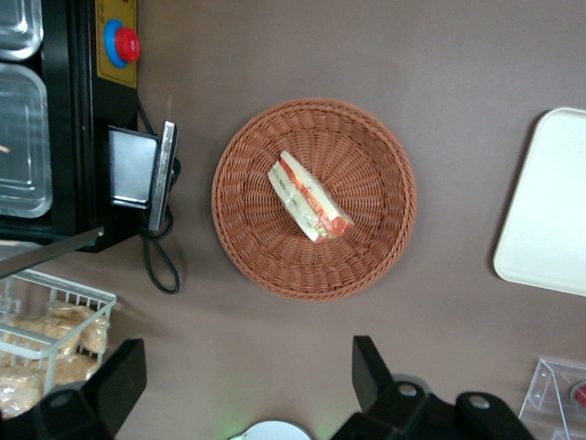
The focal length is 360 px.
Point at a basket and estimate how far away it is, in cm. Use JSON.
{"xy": [256, 247], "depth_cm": 56.7}
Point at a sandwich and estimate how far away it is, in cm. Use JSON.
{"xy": [309, 198], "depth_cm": 46.0}
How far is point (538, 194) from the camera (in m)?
0.532
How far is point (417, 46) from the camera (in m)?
0.505
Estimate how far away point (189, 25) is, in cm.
52.4
